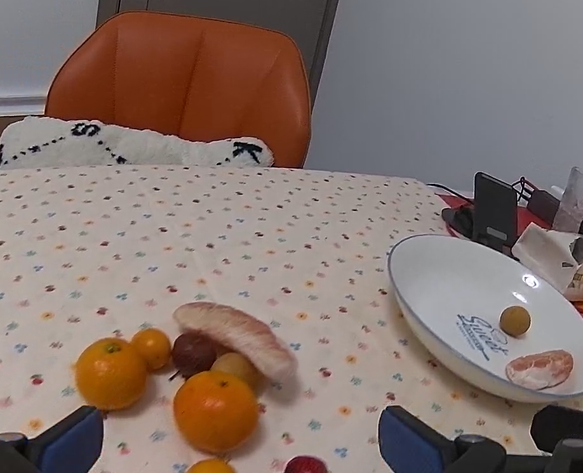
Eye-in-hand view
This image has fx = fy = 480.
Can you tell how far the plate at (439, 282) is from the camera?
Its depth is about 40.9 centimetres.
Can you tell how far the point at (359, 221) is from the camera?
Its depth is about 50.2 centimetres.
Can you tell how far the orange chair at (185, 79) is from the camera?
Its depth is about 82.3 centimetres.
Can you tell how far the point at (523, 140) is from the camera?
Its depth is about 103.6 centimetres.
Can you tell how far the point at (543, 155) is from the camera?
Its depth is about 98.4 centimetres.
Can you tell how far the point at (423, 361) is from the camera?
Its depth is about 32.7 centimetres.
